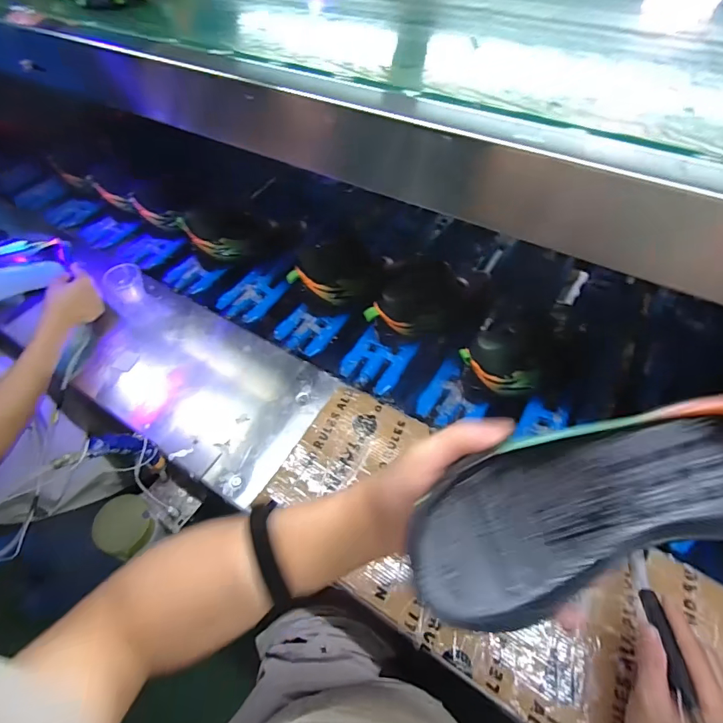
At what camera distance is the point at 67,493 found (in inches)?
29.23

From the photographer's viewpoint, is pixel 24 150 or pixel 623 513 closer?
pixel 623 513

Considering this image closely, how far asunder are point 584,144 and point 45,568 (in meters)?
1.272

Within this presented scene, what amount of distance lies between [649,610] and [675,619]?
0.024 m

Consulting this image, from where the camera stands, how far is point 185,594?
1.026 ft

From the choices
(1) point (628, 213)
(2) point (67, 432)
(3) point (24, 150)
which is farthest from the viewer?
(3) point (24, 150)

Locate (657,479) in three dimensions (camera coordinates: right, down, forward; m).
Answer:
(0.184, 0.074, 0.299)

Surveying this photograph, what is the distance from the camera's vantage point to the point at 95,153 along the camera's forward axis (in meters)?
0.847

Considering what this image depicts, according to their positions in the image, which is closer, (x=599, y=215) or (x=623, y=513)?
(x=623, y=513)

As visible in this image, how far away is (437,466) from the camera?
305 millimetres

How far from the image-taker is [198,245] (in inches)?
31.73

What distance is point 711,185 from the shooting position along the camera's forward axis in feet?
1.031

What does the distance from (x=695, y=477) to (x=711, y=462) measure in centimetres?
1.3

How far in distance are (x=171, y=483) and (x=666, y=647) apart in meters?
0.604

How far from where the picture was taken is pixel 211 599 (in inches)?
12.61

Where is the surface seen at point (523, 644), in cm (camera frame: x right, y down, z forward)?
(16.8, 30.0, 48.9)

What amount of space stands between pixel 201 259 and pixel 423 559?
0.763 meters

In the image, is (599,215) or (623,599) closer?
(623,599)

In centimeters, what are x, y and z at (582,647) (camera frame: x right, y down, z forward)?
(22.7, 30.0, 49.1)

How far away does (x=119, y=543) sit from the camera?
54.3 centimetres

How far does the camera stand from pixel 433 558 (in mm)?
278

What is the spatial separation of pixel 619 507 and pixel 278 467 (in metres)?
0.406

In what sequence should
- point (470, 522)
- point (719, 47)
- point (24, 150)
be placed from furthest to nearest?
point (24, 150)
point (719, 47)
point (470, 522)
